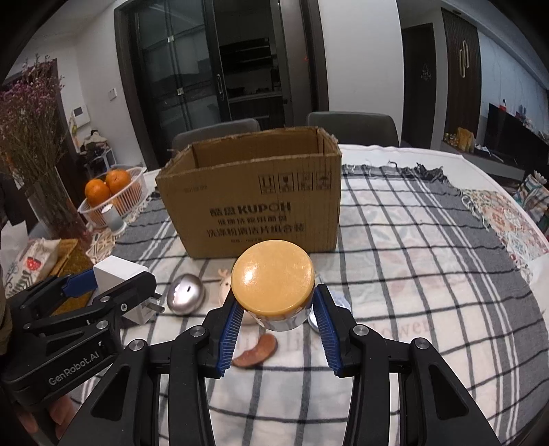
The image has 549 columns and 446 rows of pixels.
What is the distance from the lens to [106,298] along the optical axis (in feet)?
0.284

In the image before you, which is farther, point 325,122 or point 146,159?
point 146,159

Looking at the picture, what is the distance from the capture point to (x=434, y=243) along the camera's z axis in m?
0.292

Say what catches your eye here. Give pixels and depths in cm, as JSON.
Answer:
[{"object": "box", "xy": [254, 195], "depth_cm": 24.3}, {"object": "orange lid", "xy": [273, 278], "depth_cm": 9.5}, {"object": "checked cloth", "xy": [412, 274], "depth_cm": 25.7}]

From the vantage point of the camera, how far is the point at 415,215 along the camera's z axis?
1.148ft

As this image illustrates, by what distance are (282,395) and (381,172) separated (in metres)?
0.536

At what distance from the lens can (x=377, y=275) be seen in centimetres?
26.7

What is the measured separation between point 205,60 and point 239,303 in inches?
68.13

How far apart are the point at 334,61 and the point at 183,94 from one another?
3.752 feet

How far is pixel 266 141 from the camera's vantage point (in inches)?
13.16

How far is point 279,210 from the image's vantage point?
0.842 feet

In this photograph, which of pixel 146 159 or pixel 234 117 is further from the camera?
pixel 234 117

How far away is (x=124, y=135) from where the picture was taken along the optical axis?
1337 mm

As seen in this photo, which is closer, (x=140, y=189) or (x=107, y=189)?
(x=107, y=189)

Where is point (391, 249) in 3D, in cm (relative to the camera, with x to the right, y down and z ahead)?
(17.9, 2.0, 29.9)

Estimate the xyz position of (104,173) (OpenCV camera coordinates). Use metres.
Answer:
(-1.520, -0.554, 1.335)

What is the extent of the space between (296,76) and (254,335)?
1720mm

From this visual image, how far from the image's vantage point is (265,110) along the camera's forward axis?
2.968 meters
